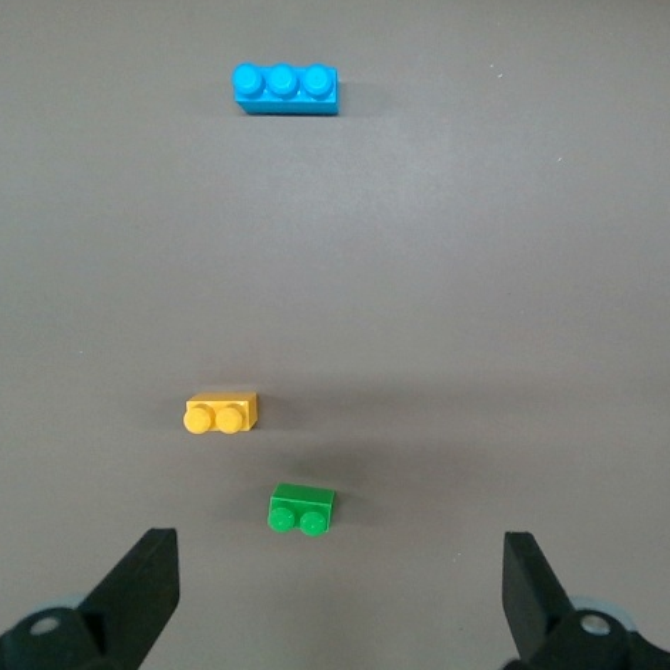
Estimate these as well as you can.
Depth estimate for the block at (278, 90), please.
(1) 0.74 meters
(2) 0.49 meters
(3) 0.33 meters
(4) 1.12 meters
(2) 0.49 meters
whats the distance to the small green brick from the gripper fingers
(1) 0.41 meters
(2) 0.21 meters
(1) 0.41 meters
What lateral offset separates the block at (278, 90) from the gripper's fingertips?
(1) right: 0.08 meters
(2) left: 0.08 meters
(2) left: 0.08 meters
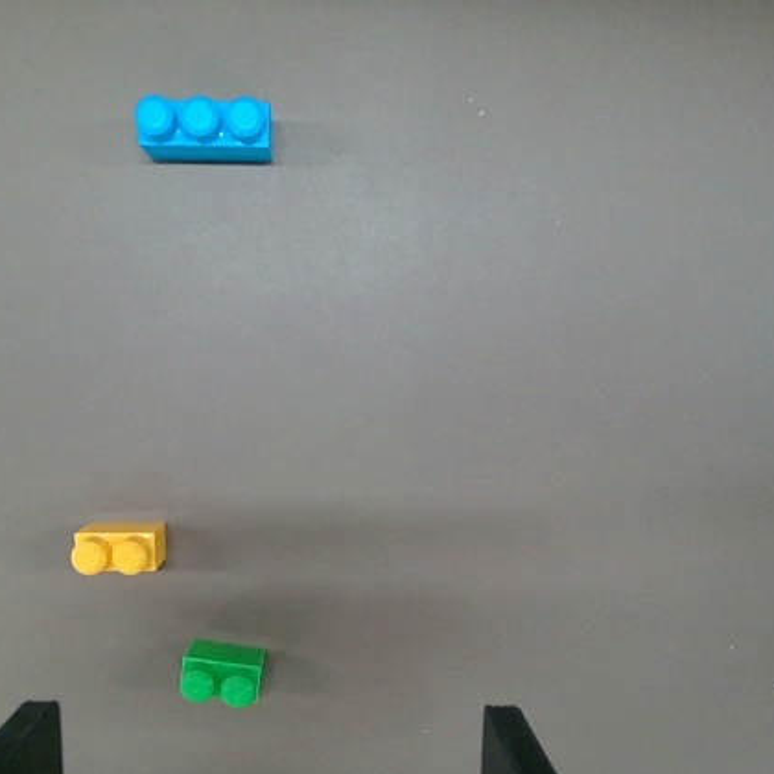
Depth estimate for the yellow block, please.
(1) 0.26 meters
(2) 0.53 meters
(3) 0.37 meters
(2) 0.53 meters
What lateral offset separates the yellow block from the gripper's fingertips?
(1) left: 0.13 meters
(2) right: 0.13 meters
(1) left: 0.13 meters
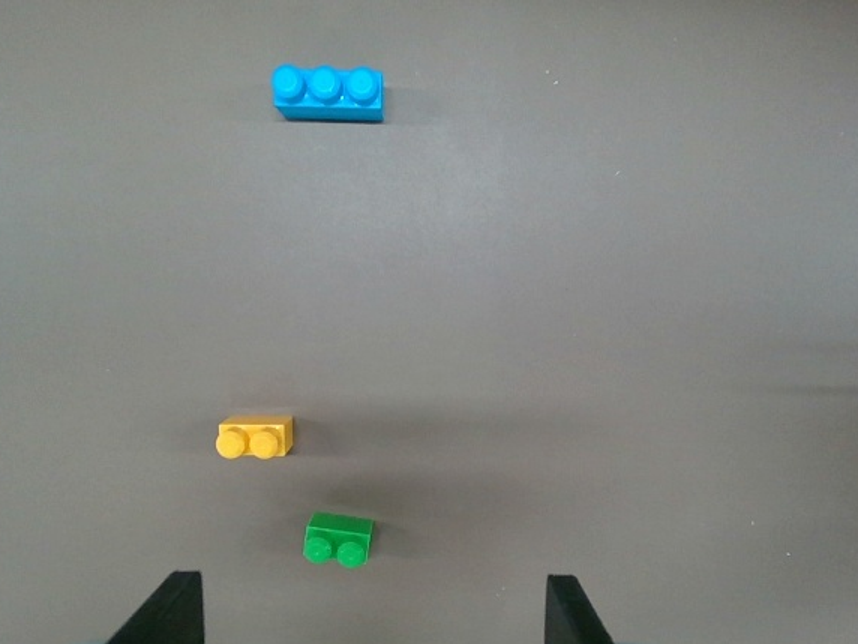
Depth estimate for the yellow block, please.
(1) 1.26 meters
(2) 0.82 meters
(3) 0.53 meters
(3) 0.53 meters
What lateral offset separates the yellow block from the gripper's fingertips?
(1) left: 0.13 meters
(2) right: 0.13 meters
(1) left: 0.13 meters
